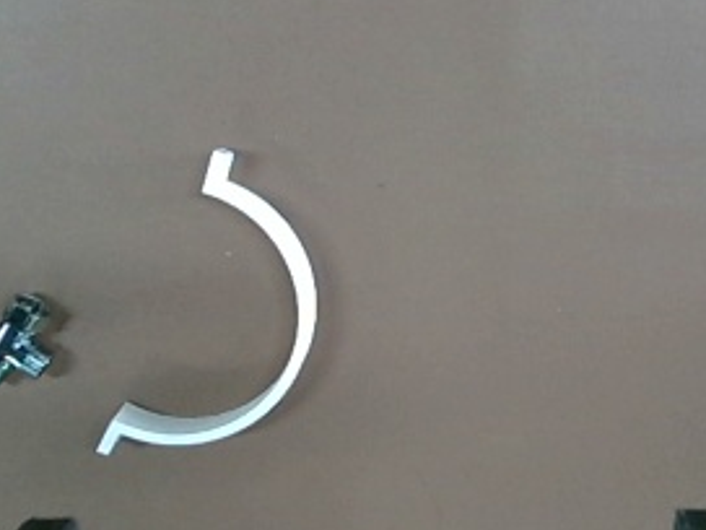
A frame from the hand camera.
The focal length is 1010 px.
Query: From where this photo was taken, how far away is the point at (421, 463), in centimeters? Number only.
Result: 62.7
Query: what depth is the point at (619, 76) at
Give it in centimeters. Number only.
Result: 56.8
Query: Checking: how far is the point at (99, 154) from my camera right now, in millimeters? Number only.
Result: 607
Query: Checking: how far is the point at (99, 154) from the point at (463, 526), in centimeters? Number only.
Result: 31.4
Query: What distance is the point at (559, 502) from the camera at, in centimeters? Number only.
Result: 62.4
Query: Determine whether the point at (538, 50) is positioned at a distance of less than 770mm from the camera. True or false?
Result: True
